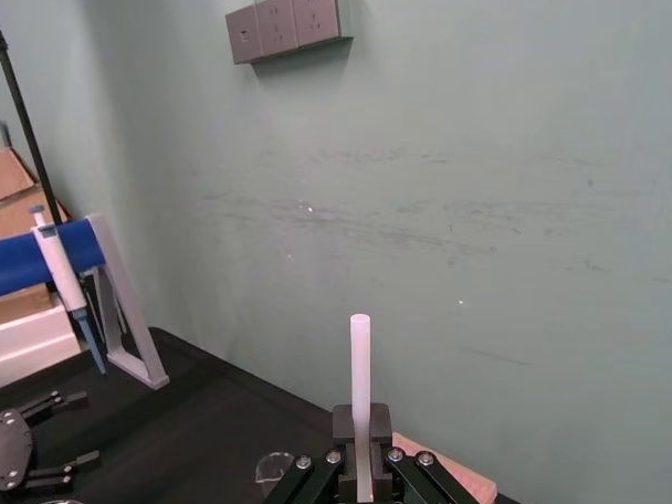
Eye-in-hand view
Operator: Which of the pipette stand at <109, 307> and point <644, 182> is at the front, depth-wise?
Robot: point <644, 182>
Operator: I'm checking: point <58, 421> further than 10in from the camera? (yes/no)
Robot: yes
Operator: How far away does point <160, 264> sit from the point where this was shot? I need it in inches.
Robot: 55in
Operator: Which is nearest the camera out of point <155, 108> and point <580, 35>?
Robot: point <580, 35>
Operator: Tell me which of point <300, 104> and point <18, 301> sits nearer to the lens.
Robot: point <300, 104>
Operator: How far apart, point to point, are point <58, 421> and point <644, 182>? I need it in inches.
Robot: 33in
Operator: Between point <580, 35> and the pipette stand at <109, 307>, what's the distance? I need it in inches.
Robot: 31in
